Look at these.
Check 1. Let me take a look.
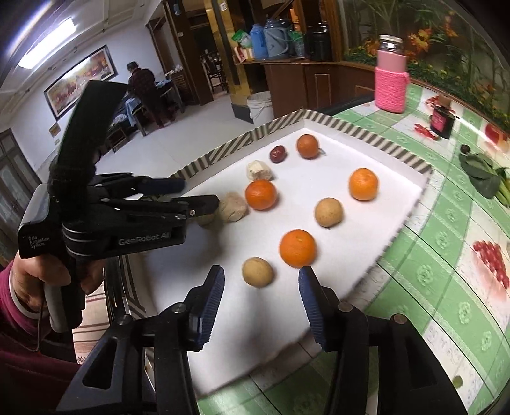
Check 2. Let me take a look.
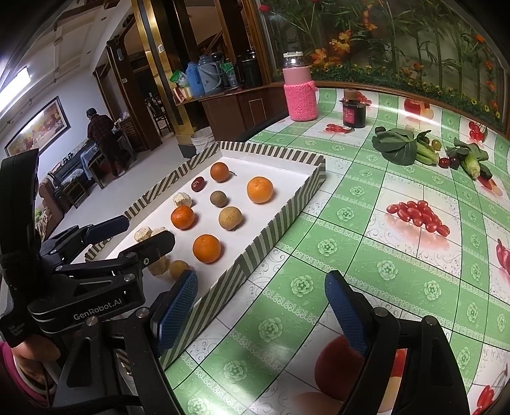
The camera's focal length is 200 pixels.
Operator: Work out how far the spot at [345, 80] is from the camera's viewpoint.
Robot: 0.915 metres
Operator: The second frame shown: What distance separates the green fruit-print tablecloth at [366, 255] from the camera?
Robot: 0.176 metres
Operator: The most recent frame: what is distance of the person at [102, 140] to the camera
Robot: 2.245 metres
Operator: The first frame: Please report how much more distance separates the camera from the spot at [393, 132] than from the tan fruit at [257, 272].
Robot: 0.124 metres
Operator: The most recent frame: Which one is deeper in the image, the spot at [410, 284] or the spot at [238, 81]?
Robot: the spot at [238, 81]
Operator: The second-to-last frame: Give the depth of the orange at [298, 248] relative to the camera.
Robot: 0.148 metres
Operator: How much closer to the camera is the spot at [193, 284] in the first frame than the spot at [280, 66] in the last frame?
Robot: 0.942 metres
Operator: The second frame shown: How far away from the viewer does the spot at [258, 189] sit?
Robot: 0.239 metres
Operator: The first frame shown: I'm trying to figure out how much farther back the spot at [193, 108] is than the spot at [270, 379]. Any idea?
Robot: 2.920 metres
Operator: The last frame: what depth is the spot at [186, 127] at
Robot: 1.929 metres
